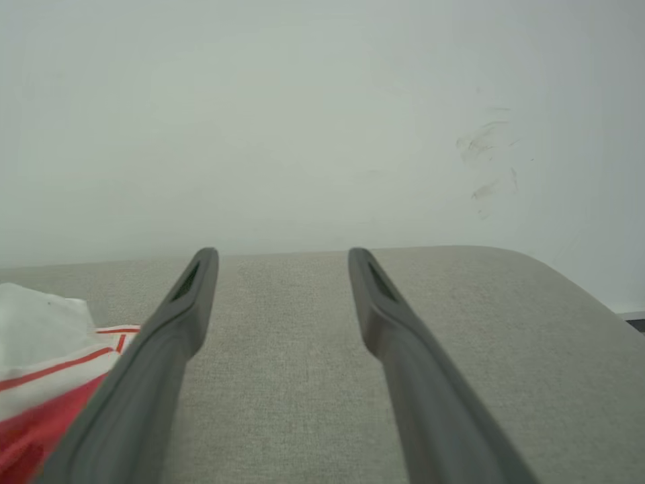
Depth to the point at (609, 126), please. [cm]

It's about 61.5 centimetres away.

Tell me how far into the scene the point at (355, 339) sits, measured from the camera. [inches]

Close to 12.2 inches.

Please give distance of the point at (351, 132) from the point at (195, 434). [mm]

Roughly 507 millimetres in a straight line.

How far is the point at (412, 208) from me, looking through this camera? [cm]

Roughly 65.0 centimetres from the viewpoint.

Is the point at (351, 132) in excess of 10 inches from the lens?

Yes

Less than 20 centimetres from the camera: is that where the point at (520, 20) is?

No

